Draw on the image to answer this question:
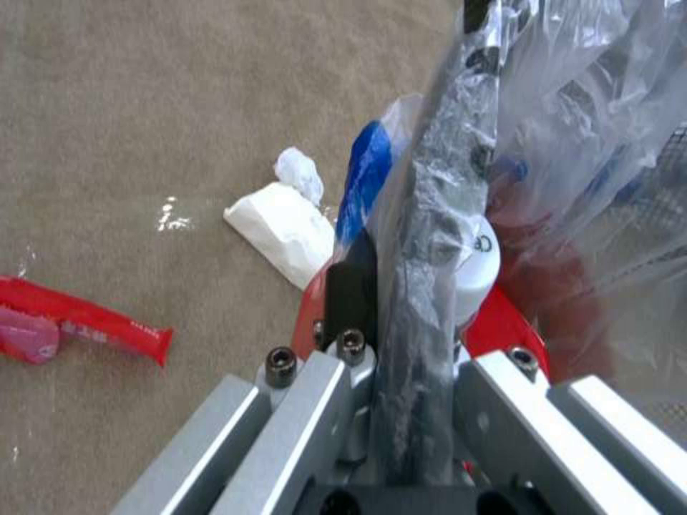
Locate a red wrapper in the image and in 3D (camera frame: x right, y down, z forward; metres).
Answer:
(86, 321), at (-0.272, 0.053, 0.369)

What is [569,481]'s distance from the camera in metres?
0.061

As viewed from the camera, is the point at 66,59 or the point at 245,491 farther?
the point at 66,59

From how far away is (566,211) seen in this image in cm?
19.2

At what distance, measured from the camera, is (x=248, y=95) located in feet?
2.113

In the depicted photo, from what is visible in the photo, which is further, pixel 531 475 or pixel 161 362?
pixel 161 362

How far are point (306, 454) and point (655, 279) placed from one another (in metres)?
0.213

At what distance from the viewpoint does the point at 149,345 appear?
1.276 feet

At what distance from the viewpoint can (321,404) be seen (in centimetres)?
7.8

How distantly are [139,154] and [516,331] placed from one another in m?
0.505

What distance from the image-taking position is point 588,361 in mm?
216

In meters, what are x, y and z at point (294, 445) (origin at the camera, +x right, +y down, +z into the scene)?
(-0.010, 0.028, 0.069)

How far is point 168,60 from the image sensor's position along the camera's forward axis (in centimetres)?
58.1

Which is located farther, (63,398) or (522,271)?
(63,398)

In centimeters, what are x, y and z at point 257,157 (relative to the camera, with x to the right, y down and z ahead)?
(-14.7, -12.7, 60.1)

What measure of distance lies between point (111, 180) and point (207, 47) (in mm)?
278

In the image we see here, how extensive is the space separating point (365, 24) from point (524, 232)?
876 millimetres

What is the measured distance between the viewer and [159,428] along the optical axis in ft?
1.284
